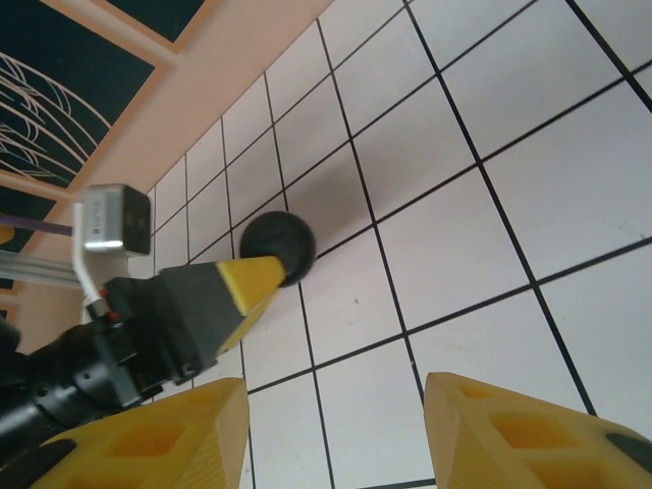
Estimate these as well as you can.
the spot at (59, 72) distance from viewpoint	0.497 metres.
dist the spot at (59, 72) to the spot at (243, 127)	0.233 metres.
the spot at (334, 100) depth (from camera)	0.432 metres.
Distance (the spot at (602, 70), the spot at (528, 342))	0.182 metres.
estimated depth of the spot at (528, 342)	0.251 metres.
